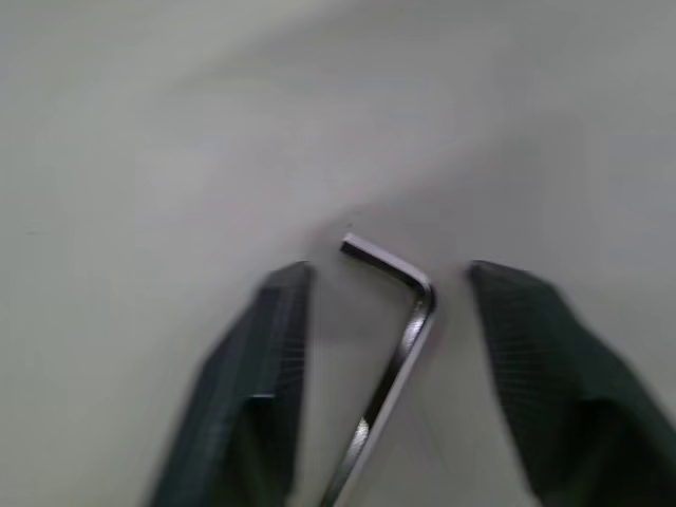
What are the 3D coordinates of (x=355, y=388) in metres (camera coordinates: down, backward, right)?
(0.032, -0.100, 0.005)

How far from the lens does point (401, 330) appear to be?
0.335 ft

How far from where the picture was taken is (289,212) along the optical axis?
109 millimetres

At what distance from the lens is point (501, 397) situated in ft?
0.27

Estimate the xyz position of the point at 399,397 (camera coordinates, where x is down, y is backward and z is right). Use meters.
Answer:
(0.034, -0.098, 0.016)

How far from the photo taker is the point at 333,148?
0.362 feet

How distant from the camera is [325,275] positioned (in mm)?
106

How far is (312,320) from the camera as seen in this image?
103mm

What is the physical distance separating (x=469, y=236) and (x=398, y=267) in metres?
0.02

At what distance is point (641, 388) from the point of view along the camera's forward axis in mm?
64

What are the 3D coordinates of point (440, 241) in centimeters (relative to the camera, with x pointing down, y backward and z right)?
(-0.3, -10.6, 2.7)

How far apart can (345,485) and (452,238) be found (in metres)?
0.06

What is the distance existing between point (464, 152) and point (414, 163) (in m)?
0.01

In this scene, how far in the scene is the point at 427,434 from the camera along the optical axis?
96 millimetres

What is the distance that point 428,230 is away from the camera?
106 millimetres

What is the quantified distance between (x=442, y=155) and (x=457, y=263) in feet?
0.09

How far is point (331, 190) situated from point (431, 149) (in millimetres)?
28

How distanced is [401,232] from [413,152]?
0.071 ft
